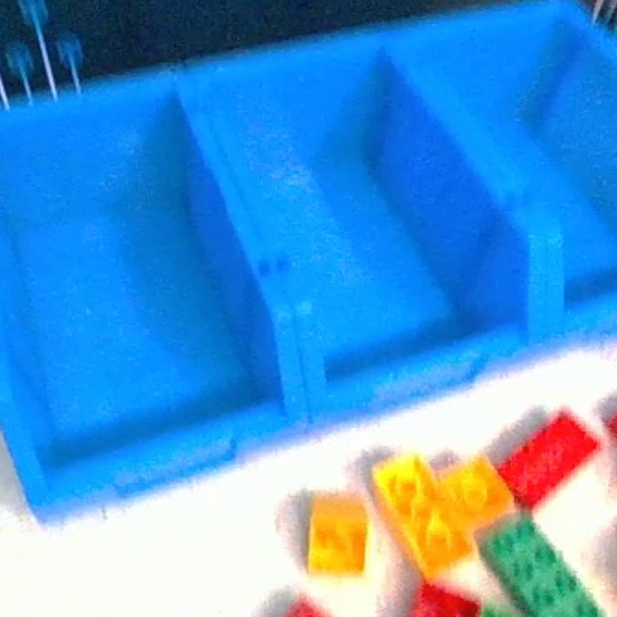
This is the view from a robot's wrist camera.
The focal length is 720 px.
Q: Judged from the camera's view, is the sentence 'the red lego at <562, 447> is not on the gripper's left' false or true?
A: true
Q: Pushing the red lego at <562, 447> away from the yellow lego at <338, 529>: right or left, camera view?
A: right
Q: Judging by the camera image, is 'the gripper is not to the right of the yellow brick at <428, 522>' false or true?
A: true
